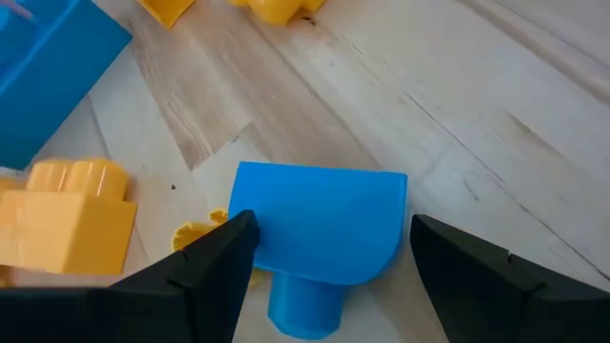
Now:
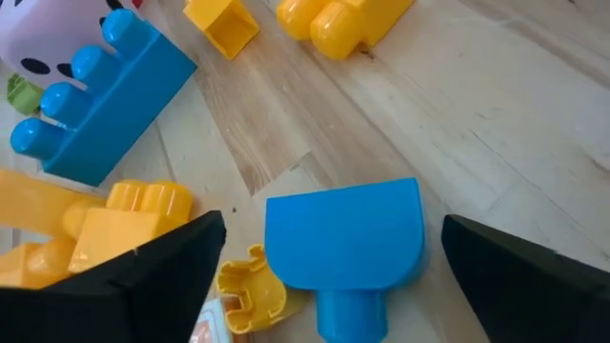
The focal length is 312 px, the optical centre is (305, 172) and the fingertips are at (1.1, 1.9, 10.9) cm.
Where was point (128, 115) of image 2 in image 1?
[53, 88]
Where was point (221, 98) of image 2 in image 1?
[158, 69]
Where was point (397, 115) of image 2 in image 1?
[338, 82]
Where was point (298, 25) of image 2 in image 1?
out of view
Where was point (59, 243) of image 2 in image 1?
out of view
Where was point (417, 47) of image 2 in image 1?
[358, 11]
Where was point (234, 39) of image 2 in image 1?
[172, 6]
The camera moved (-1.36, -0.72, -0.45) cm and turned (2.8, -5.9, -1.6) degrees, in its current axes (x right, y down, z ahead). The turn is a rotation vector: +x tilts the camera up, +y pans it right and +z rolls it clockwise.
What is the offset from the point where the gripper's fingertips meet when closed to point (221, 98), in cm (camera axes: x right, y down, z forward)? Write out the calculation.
In image 1: (158, 69)
Lens distortion: small
Corrected for the turn = (158, 69) rotated by (-2.8, 5.9, 1.6) degrees = (200, 86)
Shift in x = 200 − 221 = -21 px
Pixels from centre = 200 − 305 = -105 px
Depth = (focal length × move right − pixels from centre × move ahead) ÷ shift = (312 × (-1.36) − (-105) × (-0.45)) ÷ (-21) = (-424.32 − 47.25) ÷ (-21) = -471.57 ÷ (-21) = 22.5 cm
Right of the camera = (x − centre x) × depth ÷ focal length = (221 − 305) × 22.5 ÷ 312 = -6.1 cm
Down from the camera = (y − centre y) × depth ÷ focal length = (98 − 172) × 22.5 ÷ 312 = -5.3 cm
Offset = (right, down, depth) − fingertips = (-6.1, -5.3, 22.5) − (1.1, 1.9, 10.9) = (-7.2, -7.2, 11.6) cm
Would closing now pinch that exact spot? no
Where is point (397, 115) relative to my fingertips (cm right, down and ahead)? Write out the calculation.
In image 1: (338, 82)
Lens distortion: small
Corrected for the turn = (338, 82) rotated by (-2.8, 5.9, 1.6) degrees = (373, 98)
Shift in x = 373 − 397 = -24 px
Pixels from centre = 373 − 305 = 68 px
Depth = (focal length × move right − pixels from centre × move ahead) ÷ shift = (312 × (-1.36) − 68 × (-0.45)) ÷ (-24) = (-424.32 − (-30.6)) ÷ (-24) = -393.72 ÷ (-24) = 16.4 cm
Right of the camera = (x − centre x) × depth ÷ focal length = (397 − 305) × 16.4 ÷ 312 = 4.8 cm
Down from the camera = (y − centre y) × depth ÷ focal length = (115 − 172) × 16.4 ÷ 312 = -3.0 cm
Offset = (right, down, depth) − fingertips = (4.8, -3.0, 16.4) − (1.1, 1.9, 10.9) = (3.7, -4.9, 5.5) cm
Would closing now pinch that exact spot? no
